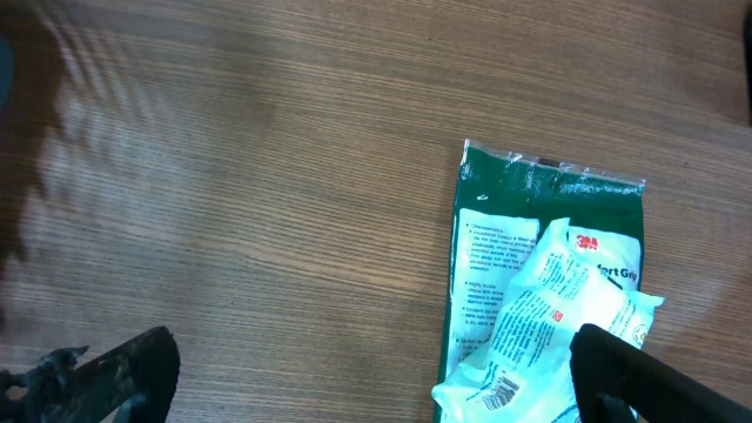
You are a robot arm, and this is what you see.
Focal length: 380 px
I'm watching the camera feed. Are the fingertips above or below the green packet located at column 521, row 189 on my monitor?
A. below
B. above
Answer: A
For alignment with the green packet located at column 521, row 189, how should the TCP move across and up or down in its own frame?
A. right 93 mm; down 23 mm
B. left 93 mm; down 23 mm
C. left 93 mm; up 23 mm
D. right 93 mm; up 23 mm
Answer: A
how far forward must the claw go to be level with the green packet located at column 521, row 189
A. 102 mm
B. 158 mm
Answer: B
